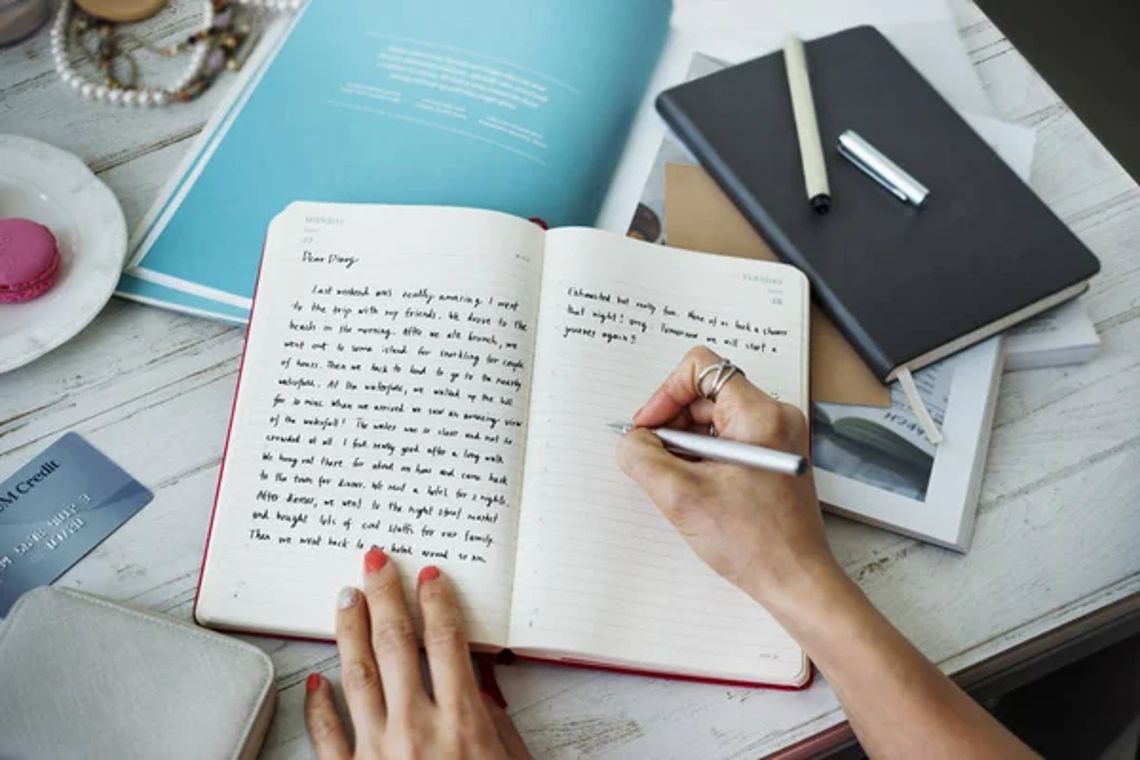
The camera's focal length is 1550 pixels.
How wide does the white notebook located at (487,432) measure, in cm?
27.8
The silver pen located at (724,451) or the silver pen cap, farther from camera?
silver pen cap
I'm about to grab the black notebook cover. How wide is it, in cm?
12.8
